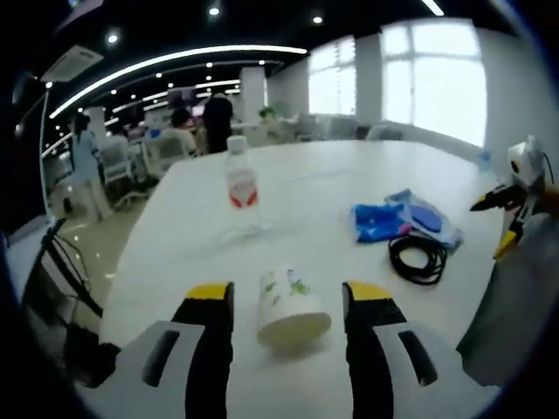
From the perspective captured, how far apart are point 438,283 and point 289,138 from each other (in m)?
3.194

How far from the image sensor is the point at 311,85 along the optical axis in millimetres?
3978

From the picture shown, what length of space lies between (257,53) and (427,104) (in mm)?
4427

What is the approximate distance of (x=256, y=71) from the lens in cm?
466.3

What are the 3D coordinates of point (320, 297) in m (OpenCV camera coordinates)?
(0.042, 0.118, 0.214)

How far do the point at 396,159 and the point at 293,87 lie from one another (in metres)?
5.026

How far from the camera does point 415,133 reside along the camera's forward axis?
2.036 m

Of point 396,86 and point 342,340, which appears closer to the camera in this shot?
point 342,340

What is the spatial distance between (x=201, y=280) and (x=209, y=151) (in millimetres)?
2645

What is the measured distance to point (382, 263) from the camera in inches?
10.08

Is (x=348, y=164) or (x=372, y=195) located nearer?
(x=372, y=195)

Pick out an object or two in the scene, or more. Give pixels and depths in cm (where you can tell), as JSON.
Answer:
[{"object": "white paper cup", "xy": [293, 316]}, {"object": "white table", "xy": [332, 188], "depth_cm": 51.2}, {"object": "black cable coil", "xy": [418, 258]}, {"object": "water bottle", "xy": [243, 188]}]

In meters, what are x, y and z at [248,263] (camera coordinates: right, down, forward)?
(-0.059, 0.089, 0.271)

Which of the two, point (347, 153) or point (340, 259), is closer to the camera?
point (340, 259)

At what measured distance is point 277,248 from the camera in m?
0.302

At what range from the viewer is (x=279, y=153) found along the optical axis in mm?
921

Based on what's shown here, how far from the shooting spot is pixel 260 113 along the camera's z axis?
132.52 inches

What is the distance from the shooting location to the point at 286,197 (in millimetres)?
467
